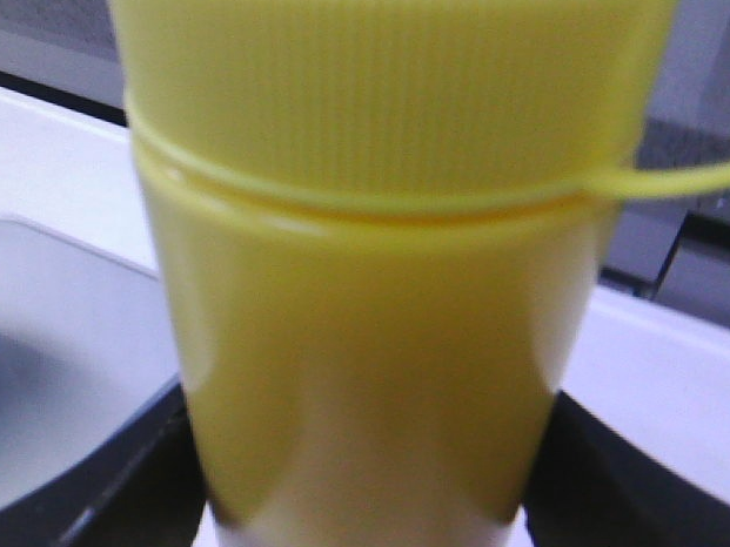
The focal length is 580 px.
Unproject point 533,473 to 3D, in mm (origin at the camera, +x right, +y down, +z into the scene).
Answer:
(26, 31, 91)

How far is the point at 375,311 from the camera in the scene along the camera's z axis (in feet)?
0.199

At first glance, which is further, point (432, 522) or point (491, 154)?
point (432, 522)

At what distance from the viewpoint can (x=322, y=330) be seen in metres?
0.062

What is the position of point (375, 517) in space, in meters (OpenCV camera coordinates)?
(0.001, 0.033, 0.079)

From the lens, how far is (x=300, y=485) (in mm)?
77

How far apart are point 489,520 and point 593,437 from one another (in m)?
0.022

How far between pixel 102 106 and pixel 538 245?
46.6 cm

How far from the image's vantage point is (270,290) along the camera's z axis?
61 mm

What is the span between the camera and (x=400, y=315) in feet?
0.201

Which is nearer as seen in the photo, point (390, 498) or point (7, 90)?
point (390, 498)

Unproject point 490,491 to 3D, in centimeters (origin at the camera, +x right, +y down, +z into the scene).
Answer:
(1.7, 2.9, 7.9)

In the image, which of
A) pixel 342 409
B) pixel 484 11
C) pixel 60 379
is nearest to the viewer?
pixel 484 11

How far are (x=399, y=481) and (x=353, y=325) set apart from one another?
26mm

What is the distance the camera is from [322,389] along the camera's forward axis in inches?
2.64

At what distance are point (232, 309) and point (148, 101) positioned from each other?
0.079 ft

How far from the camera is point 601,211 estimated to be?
71mm

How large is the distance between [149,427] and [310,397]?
0.030m

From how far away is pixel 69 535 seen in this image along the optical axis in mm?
63

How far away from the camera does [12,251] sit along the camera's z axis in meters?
0.242

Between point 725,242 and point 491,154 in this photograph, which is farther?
point 725,242

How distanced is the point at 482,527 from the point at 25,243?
0.790 ft

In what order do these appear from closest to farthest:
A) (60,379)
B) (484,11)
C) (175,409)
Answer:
(484,11), (175,409), (60,379)
